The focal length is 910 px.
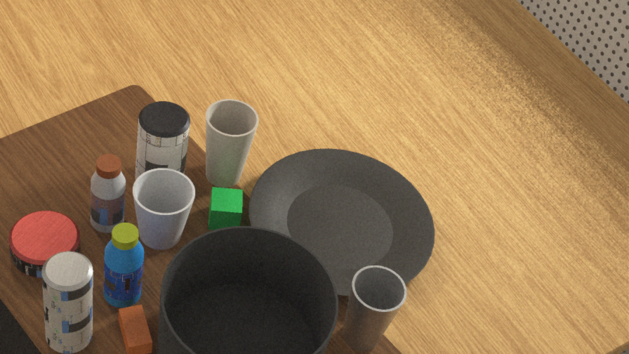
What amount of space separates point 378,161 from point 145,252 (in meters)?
0.368

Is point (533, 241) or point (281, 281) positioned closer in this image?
point (281, 281)

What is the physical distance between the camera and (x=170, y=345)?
99.0cm

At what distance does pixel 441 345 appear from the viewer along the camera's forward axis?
3.806 ft

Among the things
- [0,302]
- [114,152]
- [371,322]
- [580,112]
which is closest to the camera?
[371,322]

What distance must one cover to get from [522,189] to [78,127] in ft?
2.168

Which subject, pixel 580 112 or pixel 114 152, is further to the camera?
pixel 580 112

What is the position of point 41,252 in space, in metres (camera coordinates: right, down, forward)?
(-0.330, 0.091, 1.101)

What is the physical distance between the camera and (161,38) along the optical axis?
1458 mm

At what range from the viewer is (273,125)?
4.501 ft

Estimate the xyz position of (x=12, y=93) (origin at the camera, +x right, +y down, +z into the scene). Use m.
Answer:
(-0.437, -0.120, 1.317)

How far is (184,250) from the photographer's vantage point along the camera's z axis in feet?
3.440

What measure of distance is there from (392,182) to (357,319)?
0.290 m

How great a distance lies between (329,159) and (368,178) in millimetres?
62

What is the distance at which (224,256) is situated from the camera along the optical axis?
1111 mm

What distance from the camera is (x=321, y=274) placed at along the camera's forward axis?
1070mm

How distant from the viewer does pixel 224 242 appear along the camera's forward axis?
109.2 centimetres
